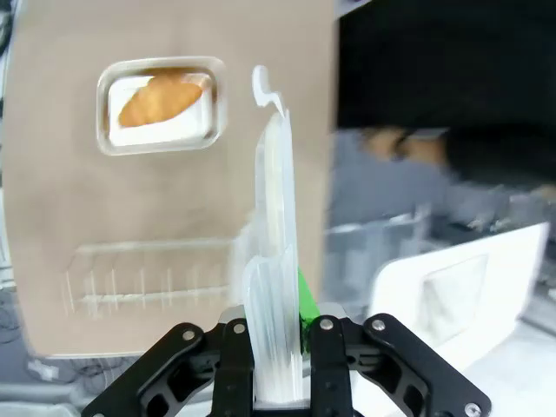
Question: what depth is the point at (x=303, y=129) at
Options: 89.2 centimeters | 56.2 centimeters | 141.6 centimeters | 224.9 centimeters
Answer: 56.2 centimeters

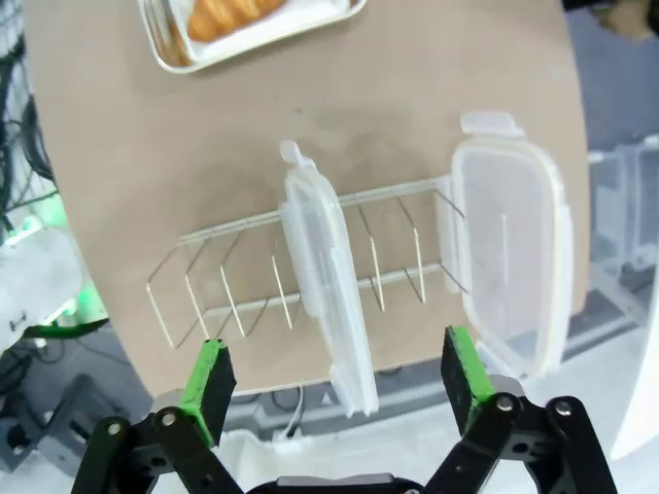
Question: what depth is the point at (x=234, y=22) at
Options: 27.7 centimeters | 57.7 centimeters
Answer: 27.7 centimeters

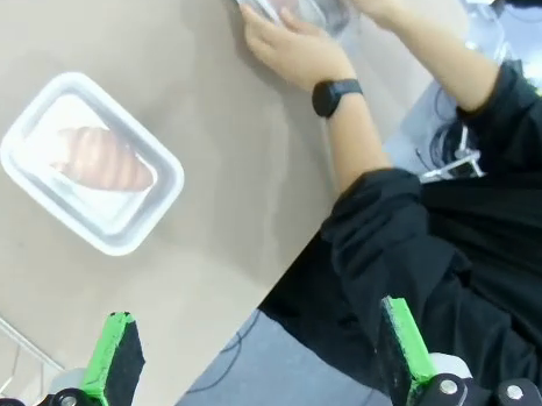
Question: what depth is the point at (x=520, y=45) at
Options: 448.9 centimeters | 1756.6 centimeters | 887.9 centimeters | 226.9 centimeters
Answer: 226.9 centimeters

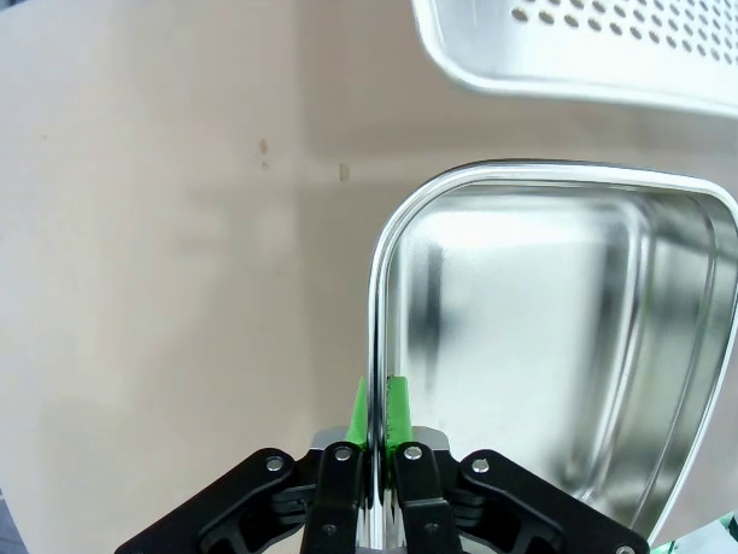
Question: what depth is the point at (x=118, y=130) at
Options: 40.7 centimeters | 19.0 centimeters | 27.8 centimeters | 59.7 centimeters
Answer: 27.8 centimeters

